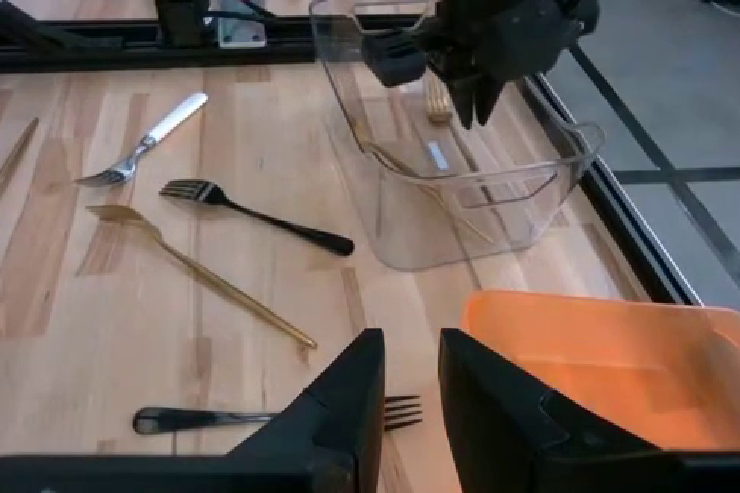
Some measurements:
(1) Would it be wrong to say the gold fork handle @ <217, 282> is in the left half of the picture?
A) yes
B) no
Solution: B)
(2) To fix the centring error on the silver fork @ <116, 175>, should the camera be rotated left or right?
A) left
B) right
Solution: A)
